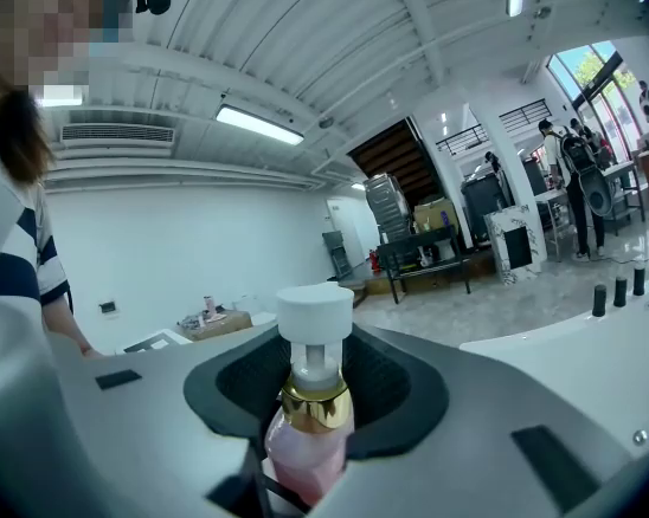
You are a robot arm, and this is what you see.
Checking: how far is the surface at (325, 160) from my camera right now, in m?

Around 3.18 m.

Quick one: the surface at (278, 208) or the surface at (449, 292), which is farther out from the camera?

The surface at (278, 208).

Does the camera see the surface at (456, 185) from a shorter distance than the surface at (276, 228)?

Yes.

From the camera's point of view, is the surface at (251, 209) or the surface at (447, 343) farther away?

The surface at (251, 209).

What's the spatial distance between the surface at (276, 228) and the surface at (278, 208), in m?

Around 0.44 m.

